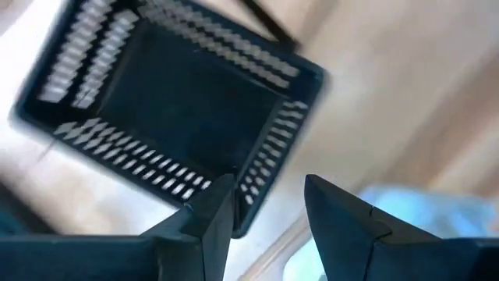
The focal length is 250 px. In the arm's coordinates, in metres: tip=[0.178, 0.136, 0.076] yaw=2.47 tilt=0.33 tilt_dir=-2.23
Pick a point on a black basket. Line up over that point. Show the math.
Black basket: at (165, 90)
Where the gripper would land: (269, 173)
Error right in the image ≈ -0.078 m
Error up in the image ≈ 0.058 m
Image right, in the arm's axes = (cos(yaw), sin(yaw)) = (cos(2.47), sin(2.47)) = (-0.783, 0.622)
Image up, in the arm's axes = (-sin(yaw), cos(yaw)) = (-0.622, -0.783)
Move = error right × image right + error up × image up = -0.078 × (-0.783, 0.622) + 0.058 × (-0.622, -0.783) = (0.025, -0.094) m
Goal = tip + move = (0.178, 0.136) + (0.025, -0.094) = (0.203, 0.042) m
Distance to move = √(0.025² + (-0.094)²) = 0.097 m
Lined up to begin with (within 0.02 m)? 0.097 ≥ 0.02, so no
